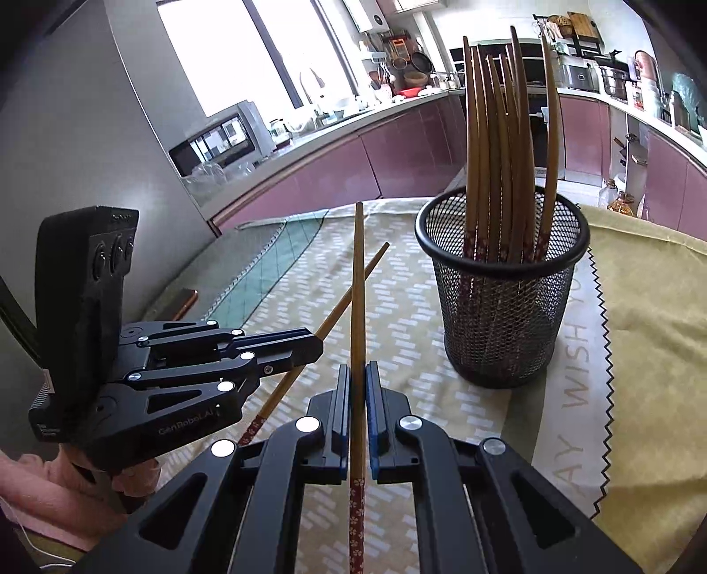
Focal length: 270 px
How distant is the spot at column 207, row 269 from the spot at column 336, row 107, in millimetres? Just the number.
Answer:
1609
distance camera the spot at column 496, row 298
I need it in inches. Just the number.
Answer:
4.0
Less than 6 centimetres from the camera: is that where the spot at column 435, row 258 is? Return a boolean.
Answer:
False
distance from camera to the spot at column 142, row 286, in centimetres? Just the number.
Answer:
42.6
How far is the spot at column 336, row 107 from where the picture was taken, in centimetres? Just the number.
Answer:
144.7
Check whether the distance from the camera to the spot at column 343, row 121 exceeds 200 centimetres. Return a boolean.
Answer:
False
